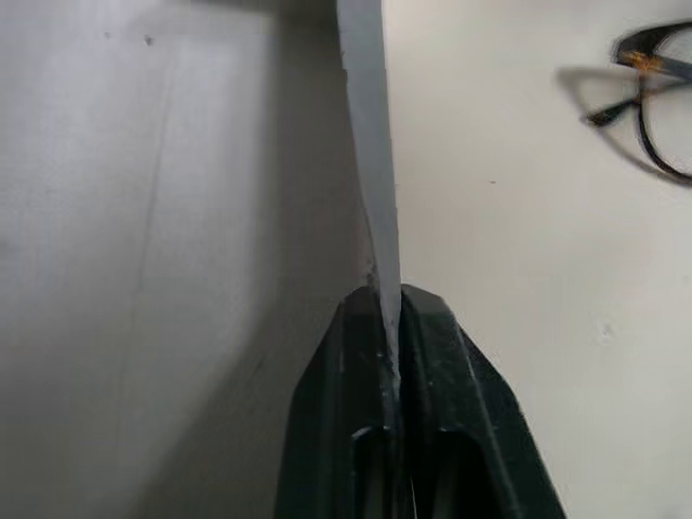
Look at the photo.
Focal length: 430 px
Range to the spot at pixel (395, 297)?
8.1 cm
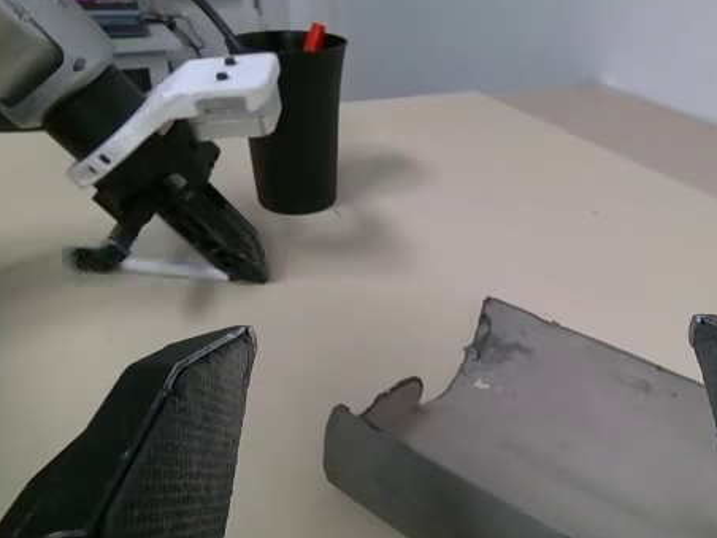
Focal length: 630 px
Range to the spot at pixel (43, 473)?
6.3 cm
